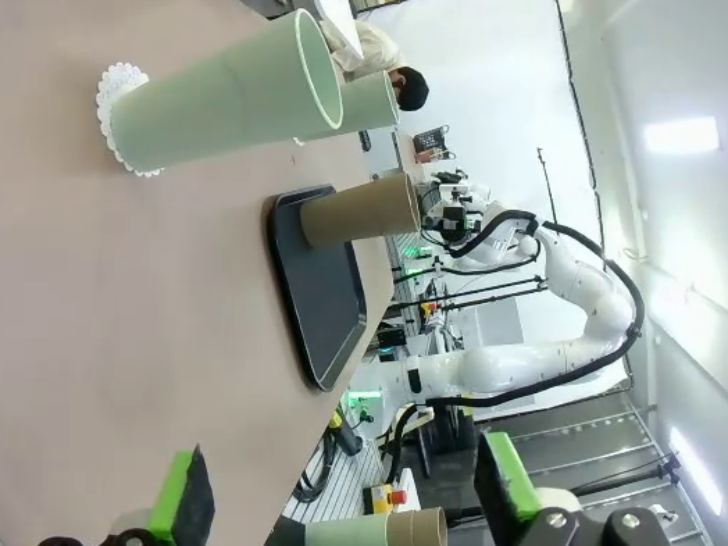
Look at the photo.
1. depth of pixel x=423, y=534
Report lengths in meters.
The depth is 0.741 m.
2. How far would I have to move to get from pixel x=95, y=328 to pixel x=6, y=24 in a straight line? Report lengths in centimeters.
About 20.2 cm, straight-line.
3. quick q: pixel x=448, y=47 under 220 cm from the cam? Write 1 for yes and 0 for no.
0
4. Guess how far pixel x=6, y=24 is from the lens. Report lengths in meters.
It's about 0.226 m away.
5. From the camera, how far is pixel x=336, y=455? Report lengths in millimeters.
About 1085 mm.
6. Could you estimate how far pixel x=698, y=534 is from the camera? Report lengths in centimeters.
Roughly 308.2 cm.
